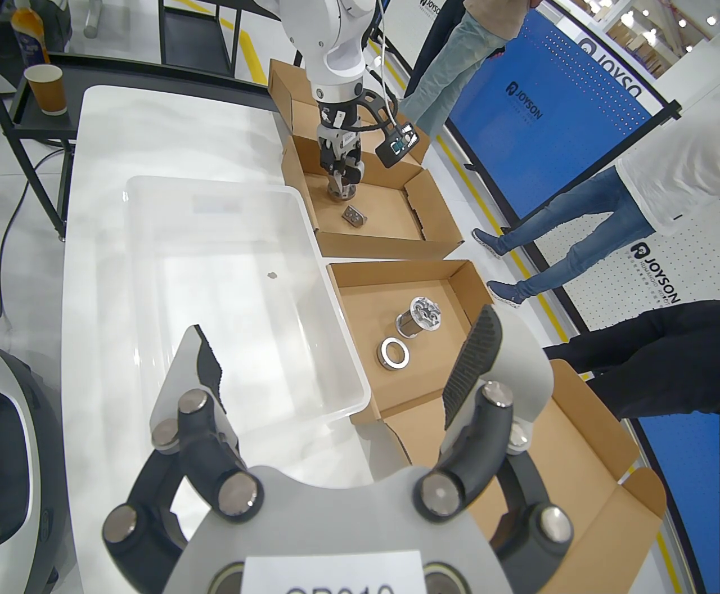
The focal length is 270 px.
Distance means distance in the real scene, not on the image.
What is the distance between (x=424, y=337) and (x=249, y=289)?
294 millimetres

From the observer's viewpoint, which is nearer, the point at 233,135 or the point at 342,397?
the point at 342,397

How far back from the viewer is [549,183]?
5.587 feet

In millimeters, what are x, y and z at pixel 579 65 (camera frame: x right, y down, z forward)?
(1377, -1400, 1428)

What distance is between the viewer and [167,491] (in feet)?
0.231

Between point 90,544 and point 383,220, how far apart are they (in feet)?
1.919

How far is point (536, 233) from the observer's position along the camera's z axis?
160.9 cm

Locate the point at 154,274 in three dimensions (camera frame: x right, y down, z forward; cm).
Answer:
(-24.2, -2.7, 32.7)

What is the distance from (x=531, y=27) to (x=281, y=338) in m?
2.541

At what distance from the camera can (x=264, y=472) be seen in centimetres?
6.1

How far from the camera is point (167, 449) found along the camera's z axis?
0.237 feet

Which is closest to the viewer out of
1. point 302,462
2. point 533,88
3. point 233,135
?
point 302,462

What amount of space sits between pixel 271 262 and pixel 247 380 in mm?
170

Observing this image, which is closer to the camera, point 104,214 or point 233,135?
point 104,214

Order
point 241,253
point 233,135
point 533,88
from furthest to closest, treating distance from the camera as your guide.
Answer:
point 533,88, point 233,135, point 241,253

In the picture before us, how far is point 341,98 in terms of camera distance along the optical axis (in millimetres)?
364

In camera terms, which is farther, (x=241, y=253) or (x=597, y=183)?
(x=597, y=183)

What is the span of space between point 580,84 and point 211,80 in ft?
6.661

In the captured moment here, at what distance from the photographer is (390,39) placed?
2689mm

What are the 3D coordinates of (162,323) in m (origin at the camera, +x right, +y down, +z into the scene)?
(-0.218, 0.032, 0.307)

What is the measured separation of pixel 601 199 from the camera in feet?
4.167

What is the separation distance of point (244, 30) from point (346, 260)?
2.477 m

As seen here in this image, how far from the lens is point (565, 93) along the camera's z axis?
4.973ft
